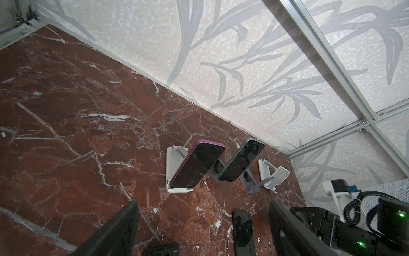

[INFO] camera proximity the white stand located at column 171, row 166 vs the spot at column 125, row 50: white stand located at column 171, row 166
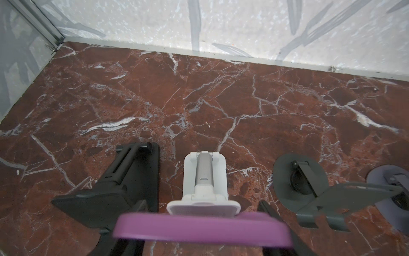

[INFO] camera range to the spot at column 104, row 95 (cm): 29
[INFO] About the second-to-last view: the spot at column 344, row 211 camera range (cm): 32
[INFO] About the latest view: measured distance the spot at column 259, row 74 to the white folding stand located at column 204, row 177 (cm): 24
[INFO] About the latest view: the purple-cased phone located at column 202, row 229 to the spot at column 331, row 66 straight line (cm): 44
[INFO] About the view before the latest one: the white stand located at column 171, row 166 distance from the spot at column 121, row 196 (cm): 12
